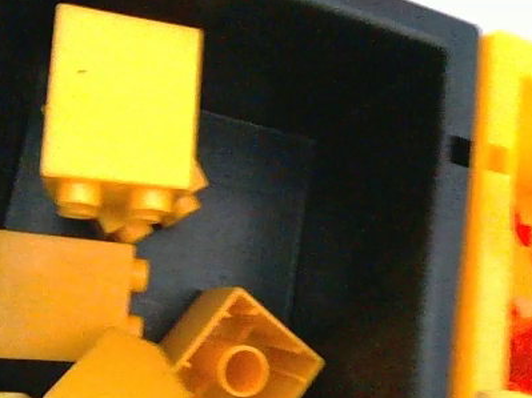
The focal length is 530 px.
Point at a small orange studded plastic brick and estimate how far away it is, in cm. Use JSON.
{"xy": [47, 293], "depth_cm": 13.2}
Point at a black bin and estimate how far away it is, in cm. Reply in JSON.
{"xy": [340, 84], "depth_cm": 15.2}
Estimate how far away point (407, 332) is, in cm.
12.3
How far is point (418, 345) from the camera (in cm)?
11.8
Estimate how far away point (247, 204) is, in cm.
18.6
